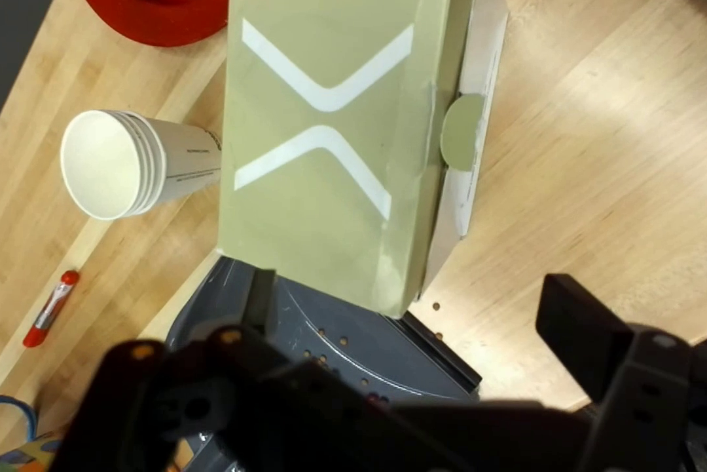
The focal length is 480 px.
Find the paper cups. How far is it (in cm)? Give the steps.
Location: (151, 164)
Opposite edges: (140, 115), (140, 214)
Size in pixels = 214 - 115 = 99 px
Real size: about 7.2 cm
Depth = focal length * real size / size in pixels = 480 * 7.2 / 99 = 34.9 cm
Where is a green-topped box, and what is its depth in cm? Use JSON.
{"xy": [331, 151], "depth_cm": 21.6}
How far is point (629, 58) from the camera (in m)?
0.295
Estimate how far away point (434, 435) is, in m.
0.083
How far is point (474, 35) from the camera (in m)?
0.201
